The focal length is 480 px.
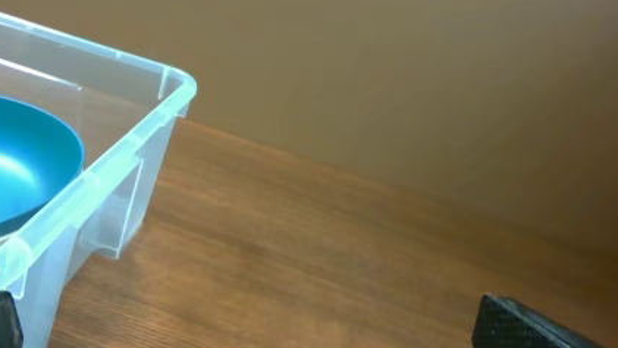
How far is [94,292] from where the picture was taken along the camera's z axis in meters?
0.329

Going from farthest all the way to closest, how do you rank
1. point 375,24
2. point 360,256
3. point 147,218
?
point 375,24
point 360,256
point 147,218

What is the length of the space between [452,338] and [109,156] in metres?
0.324

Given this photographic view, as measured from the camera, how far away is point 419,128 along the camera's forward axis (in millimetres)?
616

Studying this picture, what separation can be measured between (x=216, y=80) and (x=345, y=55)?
0.167 m

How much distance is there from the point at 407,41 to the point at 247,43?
0.192 m

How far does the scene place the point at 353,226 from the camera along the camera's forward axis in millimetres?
525

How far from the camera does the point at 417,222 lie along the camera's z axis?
1.903ft

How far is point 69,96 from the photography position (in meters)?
0.385

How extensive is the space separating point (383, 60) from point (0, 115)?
0.415 metres

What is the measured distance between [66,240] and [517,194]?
0.570 m

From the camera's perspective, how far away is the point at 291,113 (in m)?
0.618

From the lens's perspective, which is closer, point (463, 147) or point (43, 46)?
point (43, 46)

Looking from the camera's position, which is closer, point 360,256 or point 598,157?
point 360,256

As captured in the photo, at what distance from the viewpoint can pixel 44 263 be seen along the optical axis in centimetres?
22.6

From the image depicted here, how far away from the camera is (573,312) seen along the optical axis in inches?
20.53

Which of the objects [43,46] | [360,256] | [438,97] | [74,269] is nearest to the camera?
[74,269]

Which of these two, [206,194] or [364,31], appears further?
[364,31]

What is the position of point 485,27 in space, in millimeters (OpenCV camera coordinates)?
(200, -169, 556)

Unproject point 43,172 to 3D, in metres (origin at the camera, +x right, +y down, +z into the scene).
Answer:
(-0.208, -0.001, 0.352)

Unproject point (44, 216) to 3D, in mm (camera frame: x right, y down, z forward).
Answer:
(-104, 17, 179)

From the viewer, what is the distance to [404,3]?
54.8 cm

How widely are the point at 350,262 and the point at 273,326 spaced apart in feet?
0.416
